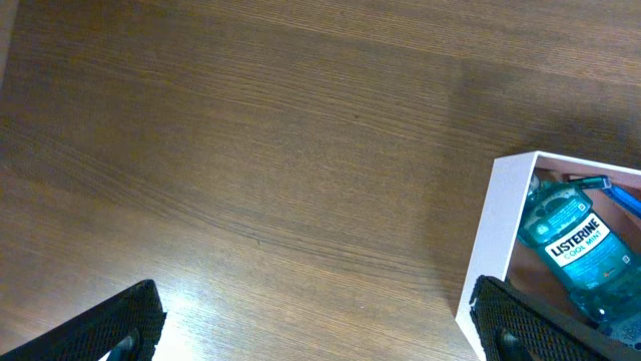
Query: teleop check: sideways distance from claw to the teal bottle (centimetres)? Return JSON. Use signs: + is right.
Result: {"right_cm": 26.5}
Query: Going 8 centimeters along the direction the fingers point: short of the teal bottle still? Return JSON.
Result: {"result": true}
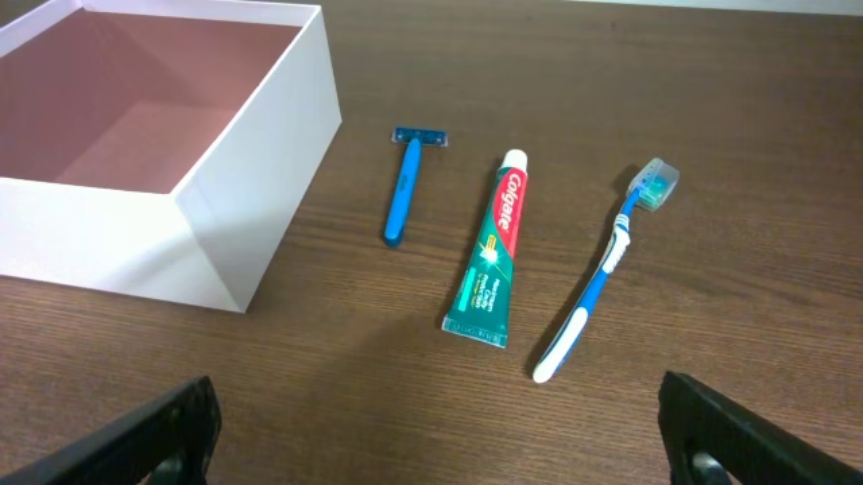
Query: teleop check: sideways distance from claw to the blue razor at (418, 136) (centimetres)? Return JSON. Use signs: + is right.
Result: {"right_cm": -0.9}
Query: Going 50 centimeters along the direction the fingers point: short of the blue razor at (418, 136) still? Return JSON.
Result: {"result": false}
